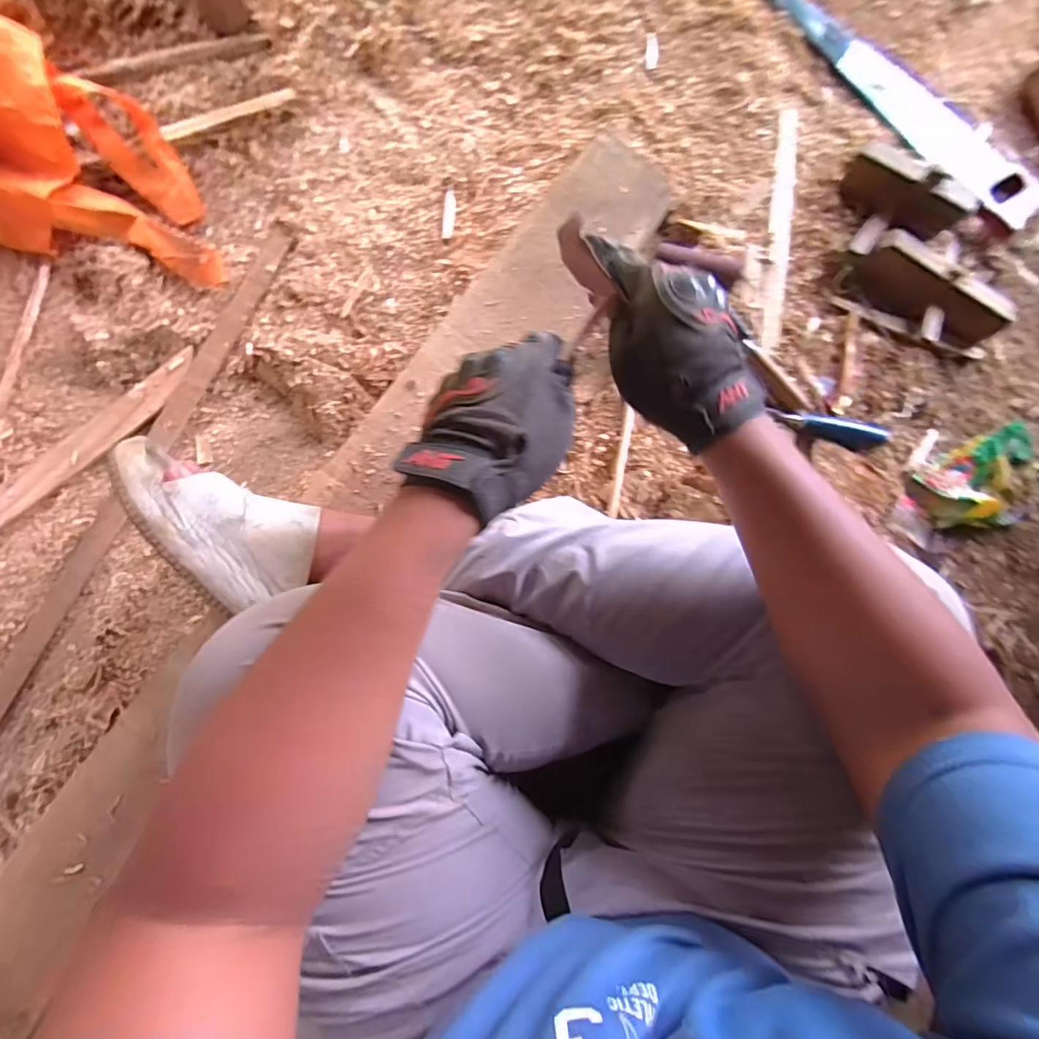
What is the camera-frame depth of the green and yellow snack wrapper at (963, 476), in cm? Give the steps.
Opposite edges: (911, 469), (1036, 468)
Physical size across the view ≈ 15.3 cm
Size in the image = √((1036 − 911)² + (469 − 468)²) = 125 px
Focal length ≈ 500 px
Distance from the camera = focal length × physical size ÷ size in the image = 500 × 15.3 ÷ 125 = 61.2 cm
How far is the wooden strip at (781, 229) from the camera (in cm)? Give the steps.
Opposite edges: (792, 108), (767, 351)
Physical size across the view ≈ 30.7 cm
Size in the image = √((792 − 767)² + (351 − 108)²) = 244 px
Distance from the camera = focal length × physical size ÷ size in the image = 500 × 30.7 ÷ 244 = 62.9 cm
